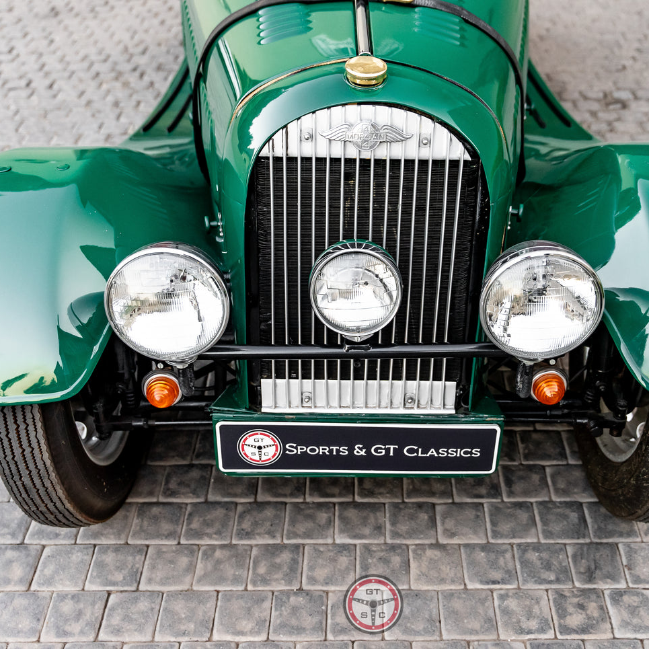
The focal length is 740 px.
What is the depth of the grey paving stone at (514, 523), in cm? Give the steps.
Endpoints: (488, 521), (535, 521)
True size ≈ 17.2 cm
Size in the image = 535 − 488 = 47 px
Depth = focal length × true size / size in the image = 740 × 17.2 / 47 = 270.8 cm
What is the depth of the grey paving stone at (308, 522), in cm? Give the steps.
Endpoints: (286, 522), (332, 522)
True size ≈ 17.2 cm
Size in the image = 332 − 286 = 46 px
Depth = focal length × true size / size in the image = 740 × 17.2 / 46 = 276.7 cm
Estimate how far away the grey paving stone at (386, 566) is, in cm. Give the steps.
Endpoints: (358, 565), (408, 565)
True size ≈ 17.5 cm
Size in the image = 408 − 358 = 50 px
Depth = focal length × true size / size in the image = 740 × 17.5 / 50 = 259.0 cm
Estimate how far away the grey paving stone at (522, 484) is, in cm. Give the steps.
Endpoints: (503, 482), (547, 482)
True size ≈ 17.4 cm
Size in the image = 547 − 503 = 44 px
Depth = focal length × true size / size in the image = 740 × 17.4 / 44 = 292.6 cm
